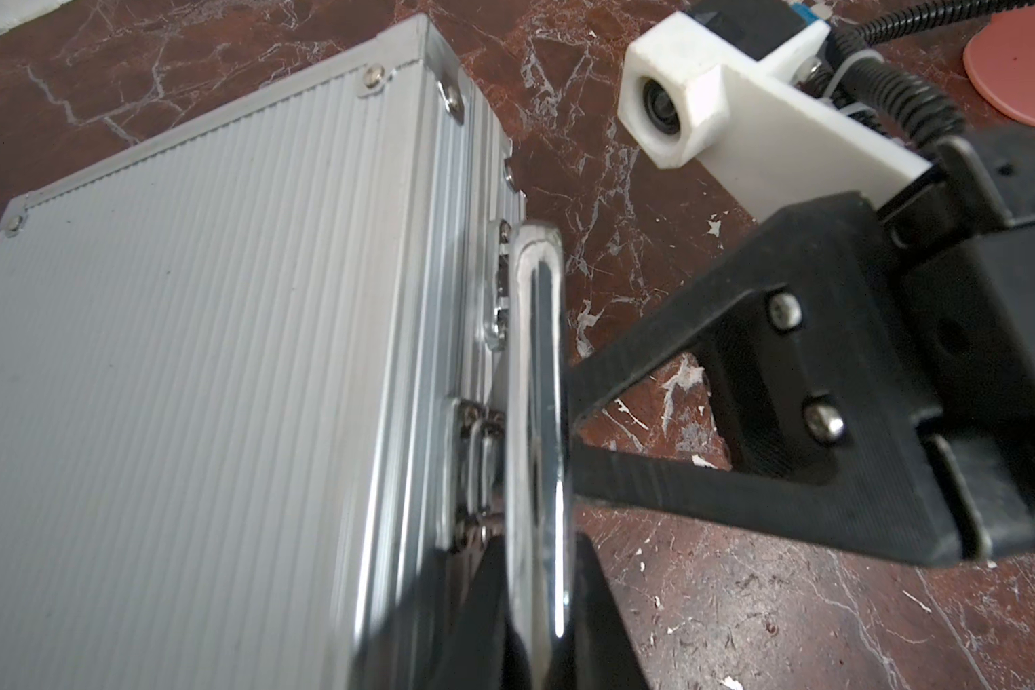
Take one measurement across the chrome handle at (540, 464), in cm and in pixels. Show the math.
Physical size ≈ 1.0 cm
Endpoints: (505, 466), (568, 464)
Size in the image = √((568 − 505)² + (466 − 464)²) = 63 px
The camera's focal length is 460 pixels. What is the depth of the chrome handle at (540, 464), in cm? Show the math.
Distance = focal length × physical size / size in the image = 460 × 1.0 / 63 = 7.3 cm
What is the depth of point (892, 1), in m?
0.404
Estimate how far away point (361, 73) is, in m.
0.122
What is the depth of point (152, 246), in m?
0.131
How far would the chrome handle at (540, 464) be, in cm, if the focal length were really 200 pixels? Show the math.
Distance = focal length × physical size / size in the image = 200 × 1.0 / 63 = 3.2 cm
